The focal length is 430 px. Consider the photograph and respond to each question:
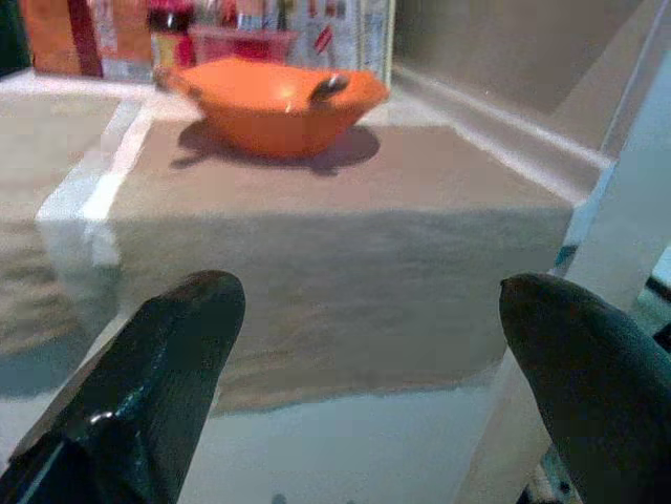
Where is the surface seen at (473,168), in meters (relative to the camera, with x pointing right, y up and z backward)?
(0.121, 0.076, -0.391)

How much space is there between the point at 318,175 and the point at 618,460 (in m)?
0.302

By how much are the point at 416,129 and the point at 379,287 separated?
24.2cm

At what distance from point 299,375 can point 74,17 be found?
560mm

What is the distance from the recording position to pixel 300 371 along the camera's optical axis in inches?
14.98

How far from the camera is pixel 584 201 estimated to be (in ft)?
1.105

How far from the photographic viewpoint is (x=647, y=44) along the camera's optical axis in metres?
0.297

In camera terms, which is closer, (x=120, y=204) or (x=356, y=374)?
(x=120, y=204)

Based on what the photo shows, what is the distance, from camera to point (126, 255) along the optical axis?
274 millimetres

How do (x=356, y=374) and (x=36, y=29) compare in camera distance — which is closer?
(x=356, y=374)

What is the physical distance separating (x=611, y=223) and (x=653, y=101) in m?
0.098

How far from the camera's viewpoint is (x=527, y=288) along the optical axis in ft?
0.299

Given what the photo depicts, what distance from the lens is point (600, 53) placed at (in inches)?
13.15

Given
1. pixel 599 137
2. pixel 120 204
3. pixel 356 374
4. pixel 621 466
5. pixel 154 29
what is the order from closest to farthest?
pixel 621 466, pixel 120 204, pixel 599 137, pixel 356 374, pixel 154 29

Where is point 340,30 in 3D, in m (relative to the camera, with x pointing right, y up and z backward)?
(-0.003, 0.291, -0.559)

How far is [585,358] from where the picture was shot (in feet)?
0.233

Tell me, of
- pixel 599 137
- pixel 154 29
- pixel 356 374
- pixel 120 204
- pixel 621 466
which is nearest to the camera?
pixel 621 466

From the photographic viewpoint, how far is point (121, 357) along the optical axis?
0.062m

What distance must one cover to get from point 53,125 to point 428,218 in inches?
14.40

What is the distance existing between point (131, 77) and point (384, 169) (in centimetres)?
45.7

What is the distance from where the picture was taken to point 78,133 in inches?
15.32

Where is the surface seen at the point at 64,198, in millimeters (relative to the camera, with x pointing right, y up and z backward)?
(-180, 34, -273)
